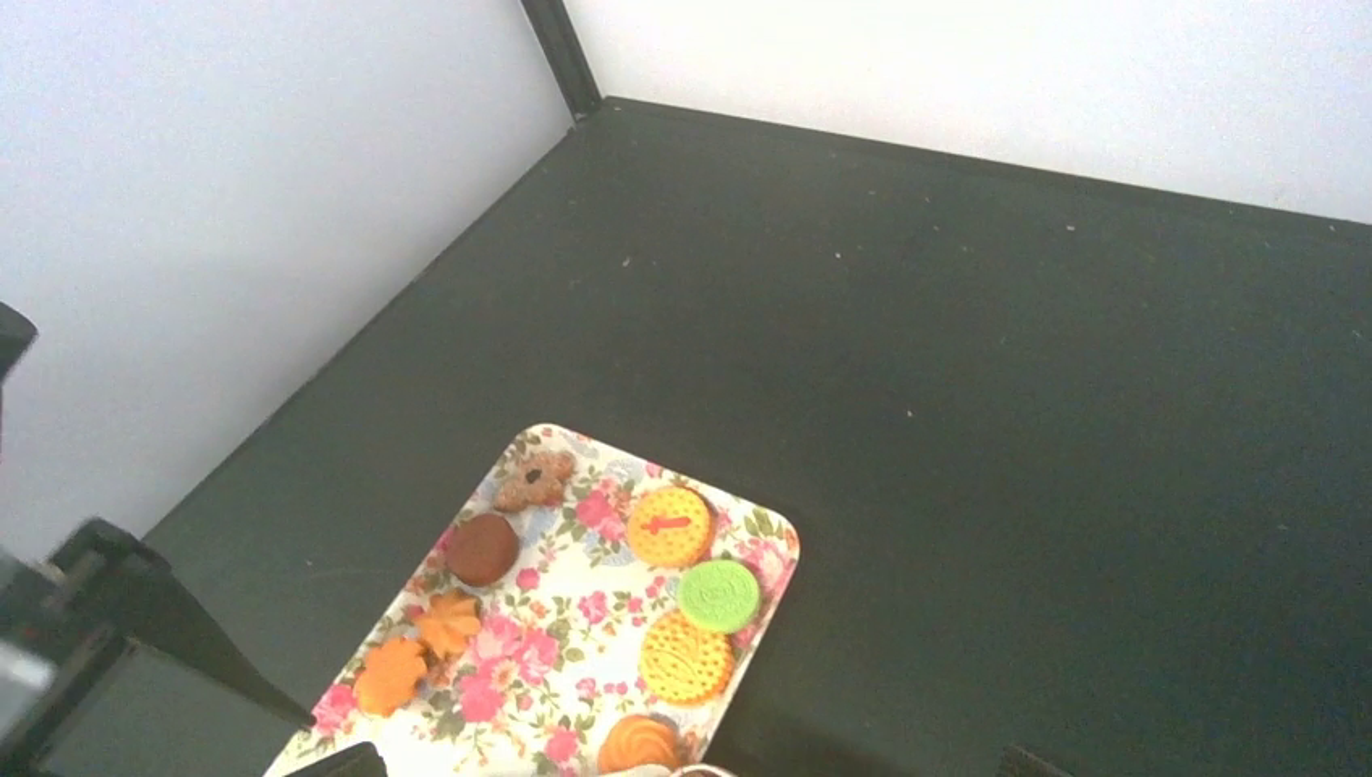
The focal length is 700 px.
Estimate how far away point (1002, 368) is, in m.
0.419
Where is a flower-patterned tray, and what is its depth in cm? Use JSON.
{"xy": [516, 708], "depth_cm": 37.7}
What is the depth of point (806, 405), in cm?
44.4
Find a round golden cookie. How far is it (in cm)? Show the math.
Position in the image: (669, 518)
Opposite edges: (628, 527), (711, 527)
Size in the image = 711 - 628 = 83 px
Real size: about 4.9 cm
Distance from the camera = focal length * real size / size in the image = 700 * 4.9 / 83 = 41.3 cm
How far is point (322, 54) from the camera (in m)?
0.589
